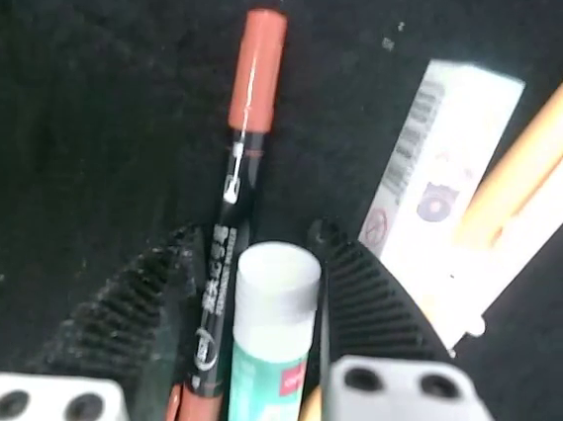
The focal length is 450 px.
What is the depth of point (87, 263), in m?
0.123
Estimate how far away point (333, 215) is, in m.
0.122
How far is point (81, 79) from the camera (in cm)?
10.8
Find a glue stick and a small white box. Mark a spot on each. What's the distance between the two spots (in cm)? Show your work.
Glue stick: pixel (278, 273), depth ≈ 10.6 cm
Small white box: pixel (464, 102), depth ≈ 9.9 cm
Offset across the image ≈ 5.6 cm
Depth offset = 10.6 - 9.9 = 0.7 cm
Total distance = √(offset across the image² + depth offset²) = √(5.6² + 0.7²) = 5.6 cm
